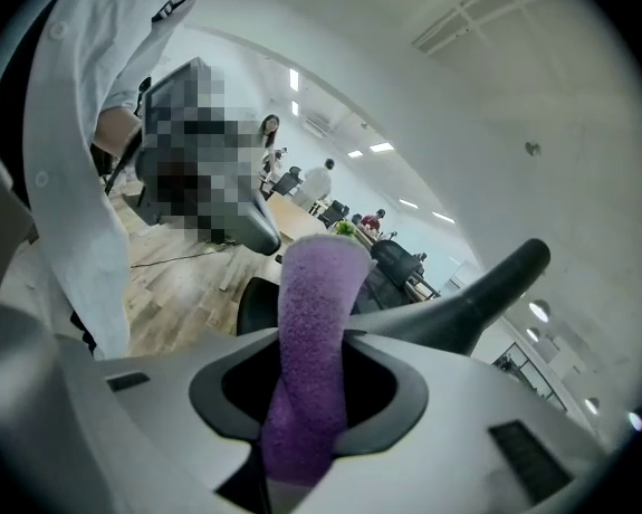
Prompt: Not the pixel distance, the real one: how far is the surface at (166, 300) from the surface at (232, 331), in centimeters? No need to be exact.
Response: 52 centimeters

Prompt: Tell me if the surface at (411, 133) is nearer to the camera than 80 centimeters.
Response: No

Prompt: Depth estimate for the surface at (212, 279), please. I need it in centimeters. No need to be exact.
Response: 132 centimeters

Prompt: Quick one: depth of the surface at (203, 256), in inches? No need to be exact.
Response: 57 inches

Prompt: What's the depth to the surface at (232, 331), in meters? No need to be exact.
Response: 1.09 meters

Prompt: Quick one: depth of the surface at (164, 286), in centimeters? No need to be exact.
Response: 94 centimeters

